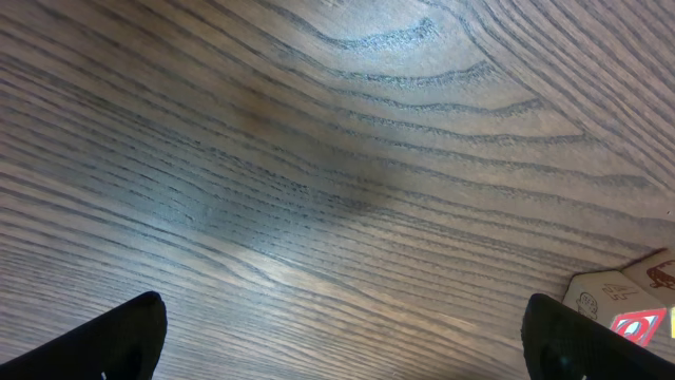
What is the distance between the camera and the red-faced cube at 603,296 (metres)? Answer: 0.185 m
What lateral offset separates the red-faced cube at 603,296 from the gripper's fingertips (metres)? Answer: 0.146 m to the right
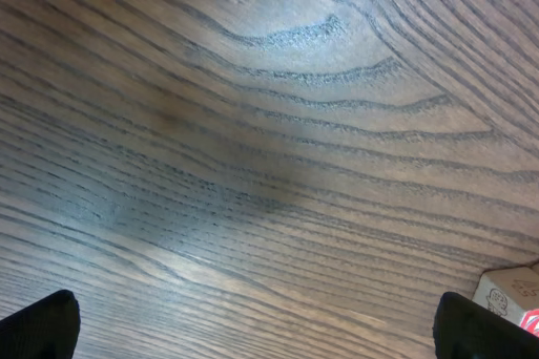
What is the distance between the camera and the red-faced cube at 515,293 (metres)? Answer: 0.183 m
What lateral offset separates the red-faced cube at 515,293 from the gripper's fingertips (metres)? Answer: 0.144 m to the right
